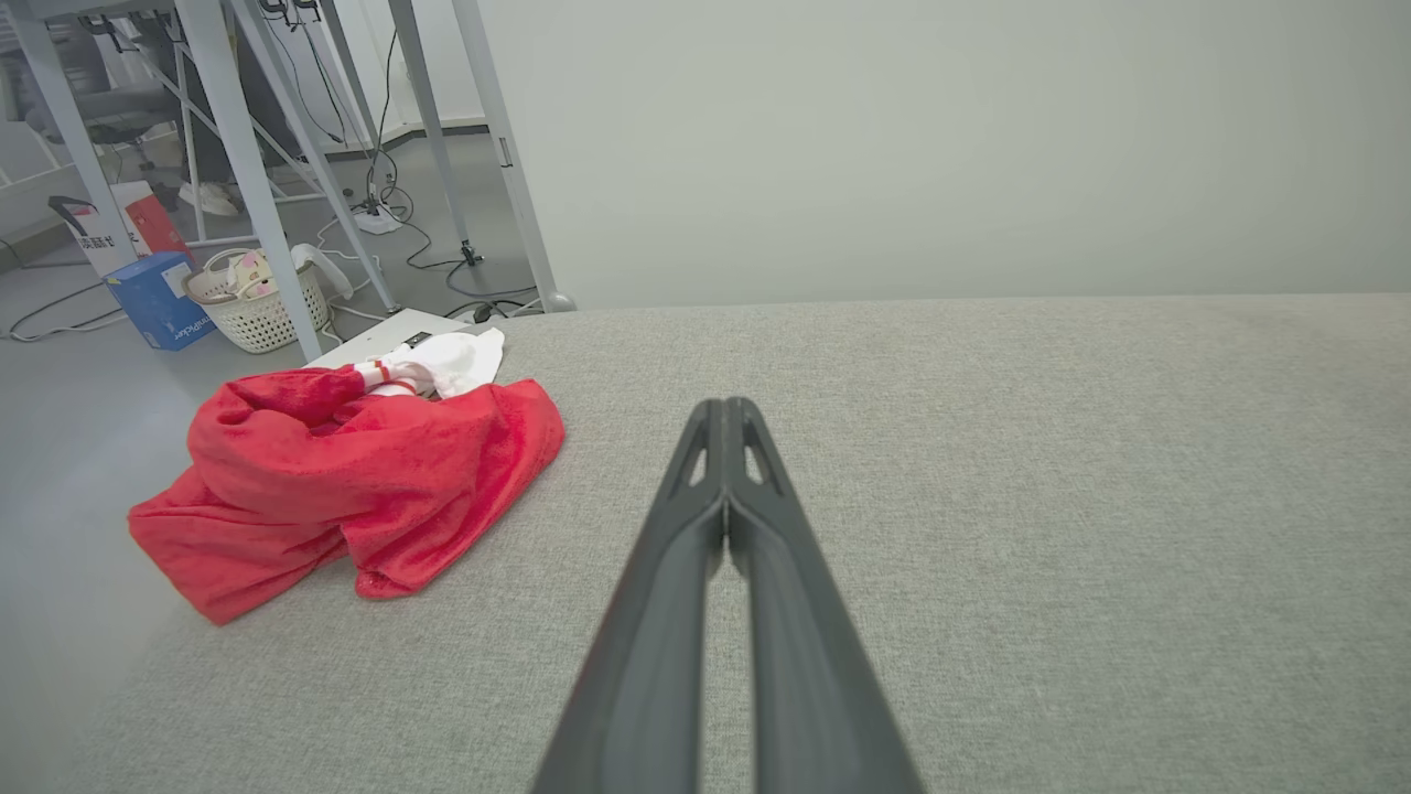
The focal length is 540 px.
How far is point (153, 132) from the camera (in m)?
1.643
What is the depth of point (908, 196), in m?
0.558
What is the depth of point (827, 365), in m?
0.345
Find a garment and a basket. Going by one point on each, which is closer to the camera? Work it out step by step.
Garment: pixel (342, 474), depth ≈ 21.0 cm
Basket: pixel (259, 309), depth ≈ 104.0 cm
Depths: 21.0 < 104.0
Answer: garment
